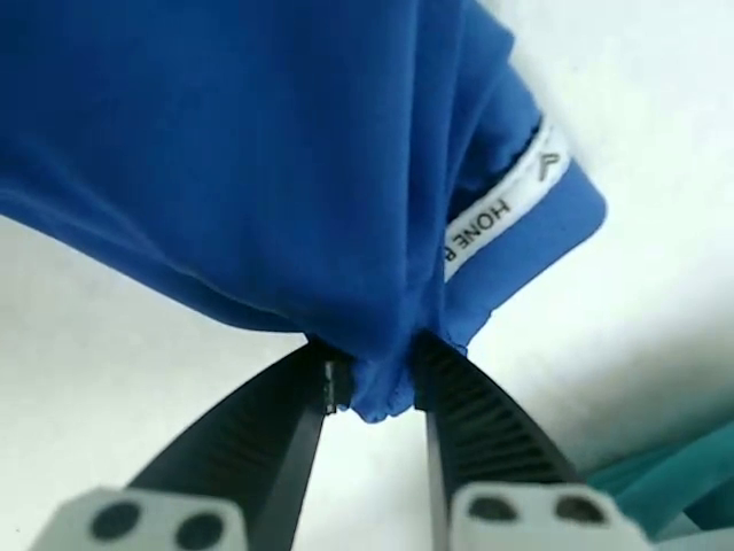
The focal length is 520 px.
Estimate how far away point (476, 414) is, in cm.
9.9
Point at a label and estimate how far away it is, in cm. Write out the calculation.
Pixel: (493, 219)
Endpoints: (443, 271), (562, 136)
Apparent size = √((562 - 443)² + (271 - 136)²) = 180 px
Physical size ≈ 3.7 cm
Distance = focal length × physical size / apparent size = 520 × 3.7 / 180 = 10.7 cm
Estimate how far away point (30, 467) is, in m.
0.153
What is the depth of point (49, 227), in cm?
12.4
